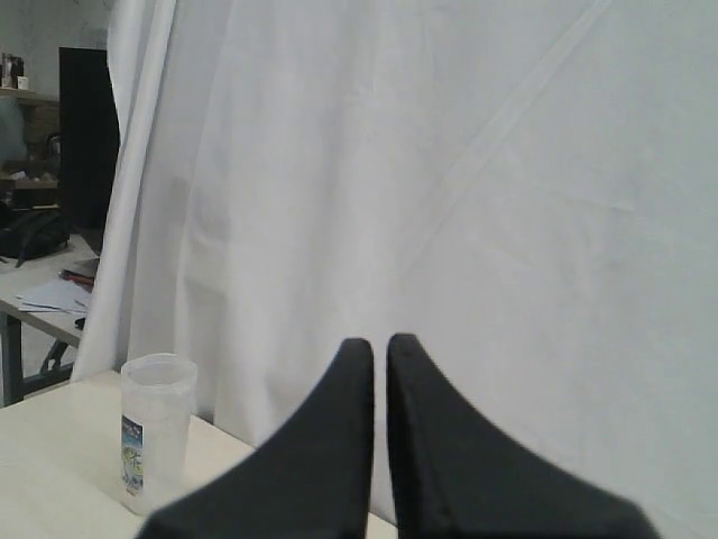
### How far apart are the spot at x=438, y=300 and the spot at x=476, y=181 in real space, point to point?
distance from the spot at x=438, y=300 to the spot at x=476, y=181 is roughly 15.6 cm

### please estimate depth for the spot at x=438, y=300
The estimated depth of the spot at x=438, y=300 from the camera is 70.1 cm.

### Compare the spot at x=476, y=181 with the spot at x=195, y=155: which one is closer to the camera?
Comparing the spot at x=476, y=181 with the spot at x=195, y=155, the nearer to the camera is the spot at x=476, y=181.

